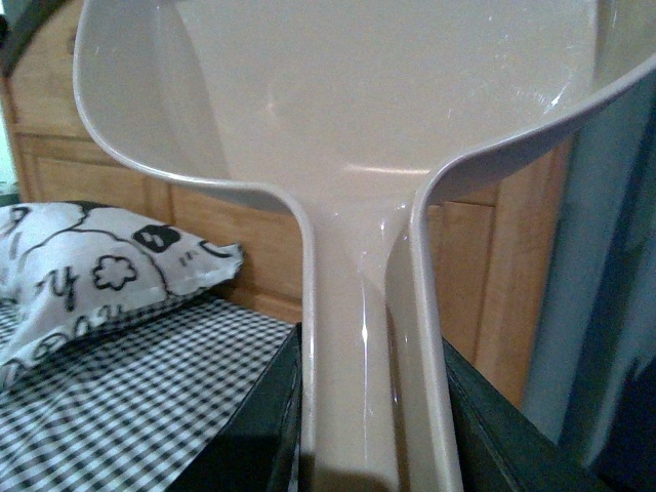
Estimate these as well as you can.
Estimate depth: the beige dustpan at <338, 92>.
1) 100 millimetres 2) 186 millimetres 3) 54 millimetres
2) 186 millimetres
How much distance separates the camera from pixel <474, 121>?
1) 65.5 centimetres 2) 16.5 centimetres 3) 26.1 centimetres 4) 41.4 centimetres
2) 16.5 centimetres
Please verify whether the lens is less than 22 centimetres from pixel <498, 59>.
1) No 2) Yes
2) Yes
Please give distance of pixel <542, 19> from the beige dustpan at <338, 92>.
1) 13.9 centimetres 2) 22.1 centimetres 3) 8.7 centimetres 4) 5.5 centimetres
3) 8.7 centimetres
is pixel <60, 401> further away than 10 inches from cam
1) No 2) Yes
2) Yes
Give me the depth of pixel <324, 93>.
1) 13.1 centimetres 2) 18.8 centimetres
2) 18.8 centimetres
